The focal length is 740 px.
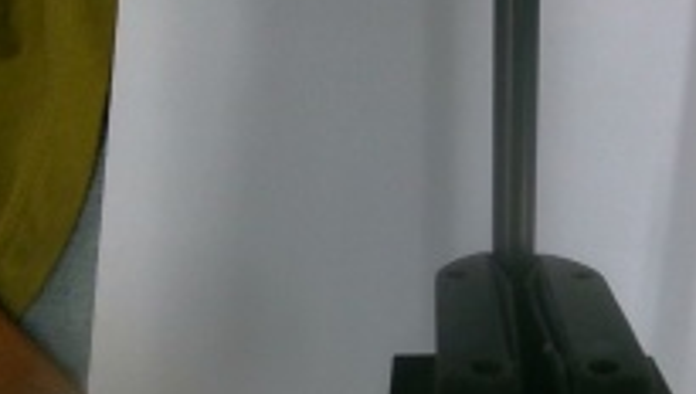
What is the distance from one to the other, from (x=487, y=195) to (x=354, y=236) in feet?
0.10

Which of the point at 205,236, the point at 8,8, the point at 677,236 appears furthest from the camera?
the point at 8,8

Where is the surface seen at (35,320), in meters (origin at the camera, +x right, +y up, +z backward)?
(-0.101, -0.042, -0.255)

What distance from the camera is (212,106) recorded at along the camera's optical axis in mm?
168

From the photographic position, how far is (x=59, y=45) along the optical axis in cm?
24.3

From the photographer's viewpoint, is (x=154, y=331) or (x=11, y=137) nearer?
(x=154, y=331)

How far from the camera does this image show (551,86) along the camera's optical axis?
0.15 metres

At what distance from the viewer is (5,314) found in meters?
0.24

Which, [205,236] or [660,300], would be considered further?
[205,236]

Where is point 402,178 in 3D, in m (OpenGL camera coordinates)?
(0.012, 0.004, -0.158)

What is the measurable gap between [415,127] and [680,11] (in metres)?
0.06

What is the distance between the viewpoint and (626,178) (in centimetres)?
14.7

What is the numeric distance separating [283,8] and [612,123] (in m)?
0.07

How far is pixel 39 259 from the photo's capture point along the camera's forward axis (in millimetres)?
248

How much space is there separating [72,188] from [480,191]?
0.15 metres

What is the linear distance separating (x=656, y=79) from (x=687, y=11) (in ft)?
0.05

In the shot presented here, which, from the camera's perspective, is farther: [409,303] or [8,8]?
[8,8]

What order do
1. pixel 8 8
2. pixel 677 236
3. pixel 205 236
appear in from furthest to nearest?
pixel 8 8 > pixel 205 236 > pixel 677 236

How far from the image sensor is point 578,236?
0.490 ft

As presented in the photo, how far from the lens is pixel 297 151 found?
0.16 m

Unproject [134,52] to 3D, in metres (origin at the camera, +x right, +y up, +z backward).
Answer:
(-0.045, 0.031, -0.171)

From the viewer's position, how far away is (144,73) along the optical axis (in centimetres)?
17.1
